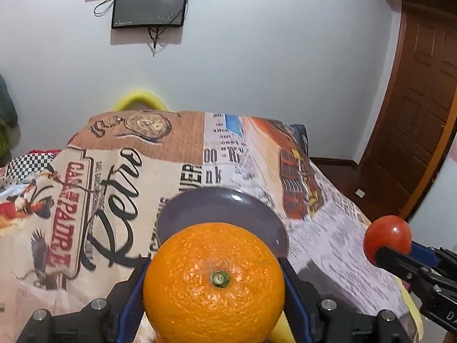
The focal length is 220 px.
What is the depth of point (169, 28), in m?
0.91
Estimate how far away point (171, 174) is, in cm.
42.7
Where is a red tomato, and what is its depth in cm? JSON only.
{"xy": [390, 231], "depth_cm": 13.6}
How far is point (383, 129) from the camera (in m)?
1.54
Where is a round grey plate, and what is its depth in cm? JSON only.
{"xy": [199, 205], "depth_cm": 35.2}
